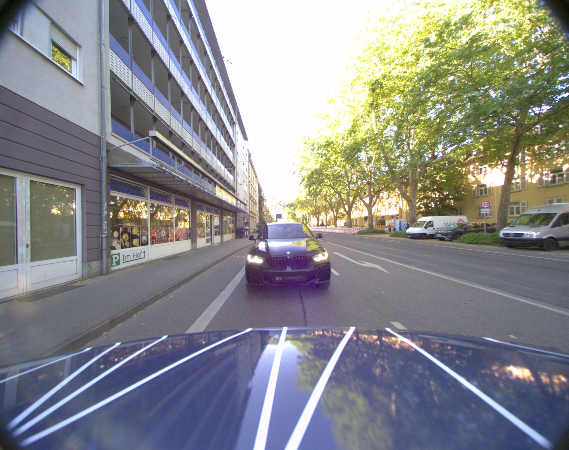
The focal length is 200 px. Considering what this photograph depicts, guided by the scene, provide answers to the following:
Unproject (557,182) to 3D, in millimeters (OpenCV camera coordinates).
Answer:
(27268, -4467, 20074)

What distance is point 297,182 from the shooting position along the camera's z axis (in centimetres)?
7649

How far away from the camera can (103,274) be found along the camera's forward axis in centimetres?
558

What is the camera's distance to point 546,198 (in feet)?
68.0

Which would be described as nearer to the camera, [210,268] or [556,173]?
[210,268]

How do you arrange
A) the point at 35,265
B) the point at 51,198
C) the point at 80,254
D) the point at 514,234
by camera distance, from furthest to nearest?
1. the point at 514,234
2. the point at 80,254
3. the point at 51,198
4. the point at 35,265

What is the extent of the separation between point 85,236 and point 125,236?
1.50 meters

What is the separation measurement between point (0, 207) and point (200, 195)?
6.48 m

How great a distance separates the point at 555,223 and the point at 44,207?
21042mm

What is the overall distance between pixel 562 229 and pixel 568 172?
51.2ft

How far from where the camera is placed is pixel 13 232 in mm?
3865

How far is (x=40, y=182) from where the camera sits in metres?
4.22

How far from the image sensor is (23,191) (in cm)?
404

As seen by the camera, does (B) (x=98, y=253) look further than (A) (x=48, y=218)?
Yes

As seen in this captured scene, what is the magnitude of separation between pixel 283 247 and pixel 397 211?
4820 centimetres

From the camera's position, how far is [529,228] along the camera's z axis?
1141cm

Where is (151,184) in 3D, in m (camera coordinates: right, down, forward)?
(-5.13, -1.63, 7.63)

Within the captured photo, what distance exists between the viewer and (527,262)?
26.6ft

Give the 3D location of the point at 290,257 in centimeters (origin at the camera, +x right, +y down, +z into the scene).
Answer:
(9, 63, 411)

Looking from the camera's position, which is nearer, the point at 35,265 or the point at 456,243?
the point at 35,265

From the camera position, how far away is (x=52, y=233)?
4607 mm

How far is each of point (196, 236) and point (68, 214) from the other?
7690 mm

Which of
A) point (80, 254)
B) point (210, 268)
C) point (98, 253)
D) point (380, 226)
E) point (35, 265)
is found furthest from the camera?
point (380, 226)
